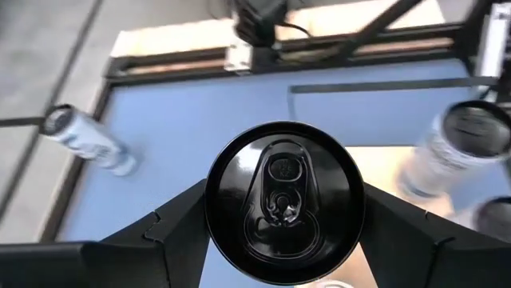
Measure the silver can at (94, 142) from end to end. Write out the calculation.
Physical size ≈ 15.9 cm
Edges: (48, 114), (134, 167)
Size in the image = √((134 - 48)² + (167 - 114)²) = 101 px
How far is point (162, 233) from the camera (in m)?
0.06
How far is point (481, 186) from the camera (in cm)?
36.7
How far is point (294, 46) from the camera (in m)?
0.54
